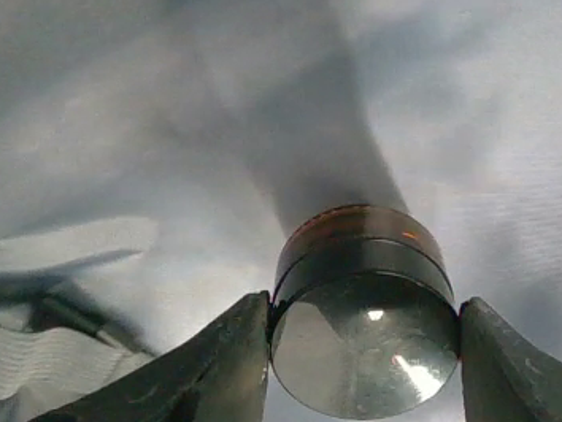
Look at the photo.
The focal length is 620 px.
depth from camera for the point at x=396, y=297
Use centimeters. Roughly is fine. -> 13 cm.
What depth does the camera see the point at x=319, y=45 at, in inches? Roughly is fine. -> 6 in.
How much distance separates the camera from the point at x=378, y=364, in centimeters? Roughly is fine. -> 14 cm.
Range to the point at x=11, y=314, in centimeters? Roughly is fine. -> 18 cm.
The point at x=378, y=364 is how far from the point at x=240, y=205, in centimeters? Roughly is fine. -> 6 cm.
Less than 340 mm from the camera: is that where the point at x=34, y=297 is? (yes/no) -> Yes.
